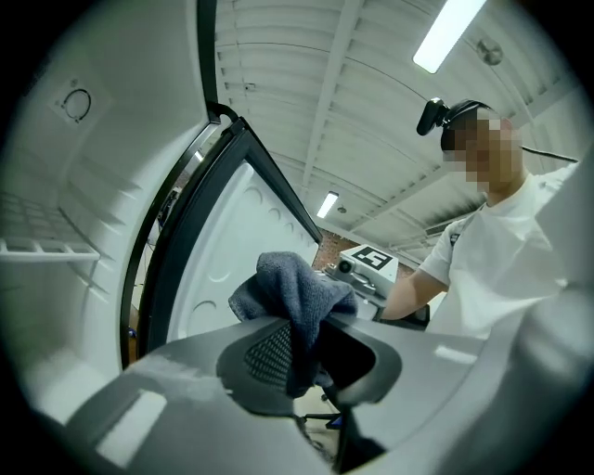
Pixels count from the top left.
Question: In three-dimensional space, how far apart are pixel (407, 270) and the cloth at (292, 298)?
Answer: They're about 14 ft apart.

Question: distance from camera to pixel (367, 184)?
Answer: 7 ft or so.

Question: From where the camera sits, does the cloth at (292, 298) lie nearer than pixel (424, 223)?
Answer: yes

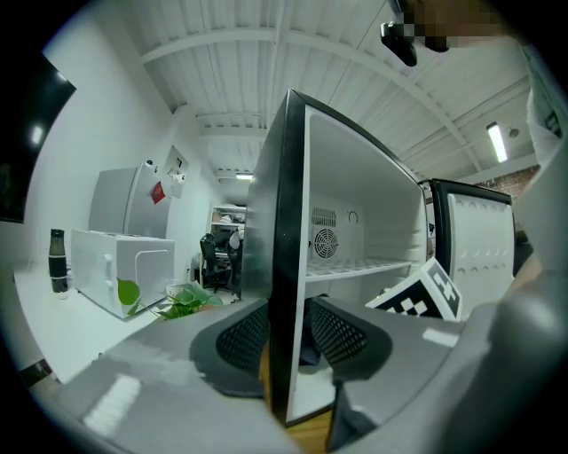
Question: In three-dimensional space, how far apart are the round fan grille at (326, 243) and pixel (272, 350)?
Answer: They're about 1 ft apart.

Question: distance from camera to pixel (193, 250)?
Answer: 8 ft or so.

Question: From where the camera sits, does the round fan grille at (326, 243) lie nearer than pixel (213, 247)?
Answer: yes

